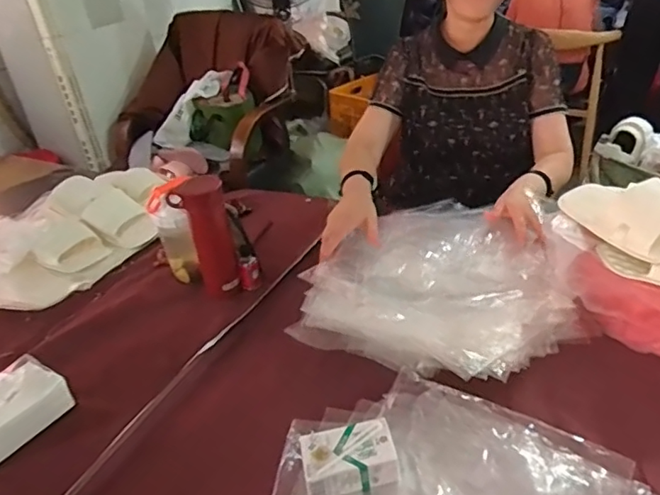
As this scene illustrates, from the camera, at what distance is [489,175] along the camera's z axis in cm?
116.4

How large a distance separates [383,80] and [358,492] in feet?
2.871

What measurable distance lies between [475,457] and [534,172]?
61.6cm

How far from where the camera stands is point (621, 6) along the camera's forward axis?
90.87 inches

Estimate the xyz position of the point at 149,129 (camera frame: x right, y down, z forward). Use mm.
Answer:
(-641, -423, 1967)

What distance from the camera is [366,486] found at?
2.061 ft

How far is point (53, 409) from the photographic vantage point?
2.442 feet

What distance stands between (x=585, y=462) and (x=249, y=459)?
39.4 centimetres

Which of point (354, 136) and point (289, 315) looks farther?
point (354, 136)

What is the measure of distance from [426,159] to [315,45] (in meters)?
1.775

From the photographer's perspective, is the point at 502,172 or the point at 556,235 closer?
the point at 556,235

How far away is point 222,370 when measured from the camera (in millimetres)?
804

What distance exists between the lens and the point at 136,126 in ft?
6.412

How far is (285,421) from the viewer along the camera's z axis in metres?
0.710

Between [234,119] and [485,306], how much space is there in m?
1.343

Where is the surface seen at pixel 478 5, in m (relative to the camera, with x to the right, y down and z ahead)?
(0.300, -0.486, 1.053)

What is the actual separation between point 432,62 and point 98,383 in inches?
35.16

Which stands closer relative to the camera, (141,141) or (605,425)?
(605,425)

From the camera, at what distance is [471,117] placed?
3.725 ft

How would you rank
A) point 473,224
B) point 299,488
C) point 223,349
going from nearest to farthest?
point 299,488
point 223,349
point 473,224

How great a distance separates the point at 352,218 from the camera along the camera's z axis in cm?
95.1

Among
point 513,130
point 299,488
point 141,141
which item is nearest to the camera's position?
point 299,488

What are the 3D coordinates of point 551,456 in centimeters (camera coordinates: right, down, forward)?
(25.8, 24.3, 61.5)
